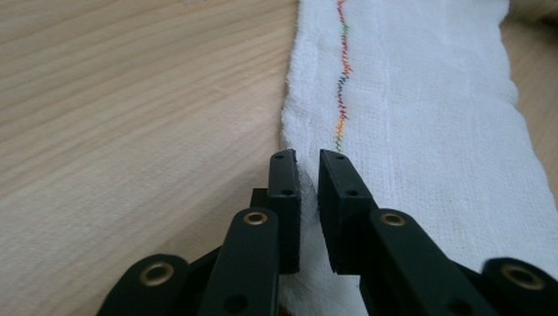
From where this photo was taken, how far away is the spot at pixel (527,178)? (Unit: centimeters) That's 14.5 centimeters.
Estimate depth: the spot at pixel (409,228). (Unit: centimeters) 6.3 centimeters or so.
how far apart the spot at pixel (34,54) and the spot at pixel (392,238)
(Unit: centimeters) It comes to 15.1 centimeters.
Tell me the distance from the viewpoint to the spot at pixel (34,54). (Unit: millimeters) Around 118 millimeters.
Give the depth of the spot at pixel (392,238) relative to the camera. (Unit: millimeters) Around 60 millimeters.
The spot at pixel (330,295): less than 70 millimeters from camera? no
